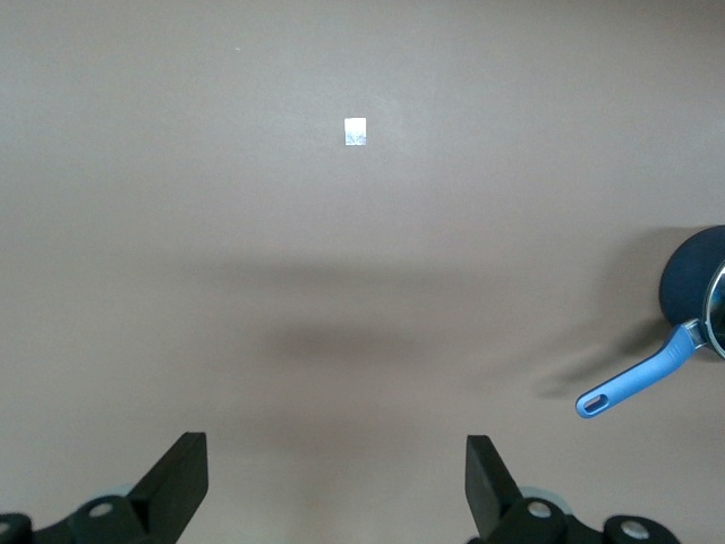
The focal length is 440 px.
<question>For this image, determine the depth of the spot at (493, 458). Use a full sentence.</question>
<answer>In camera coordinates, the spot at (493, 458) has a depth of 130 millimetres.</answer>
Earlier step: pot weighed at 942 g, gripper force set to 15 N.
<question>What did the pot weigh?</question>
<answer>The pot weighed 942 g.</answer>
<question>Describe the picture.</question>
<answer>A dark blue pot with a lighter blue handle sits at the right edge of a plain pale surface, with a small whitish square near the top and two black gripper fingers at the bottom.</answer>
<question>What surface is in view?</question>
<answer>A plain, light greyish-beige surface</answer>
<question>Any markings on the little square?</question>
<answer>It is whitish with faint blue speckles toward its lower edge.</answer>
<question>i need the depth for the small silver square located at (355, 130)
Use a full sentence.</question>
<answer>The distance between the lens and the small silver square located at (355, 130) is 512 millimetres.</answer>
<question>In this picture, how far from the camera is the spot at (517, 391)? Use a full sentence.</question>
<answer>The photo places the spot at (517, 391) at a depth of 589 millimetres.</answer>
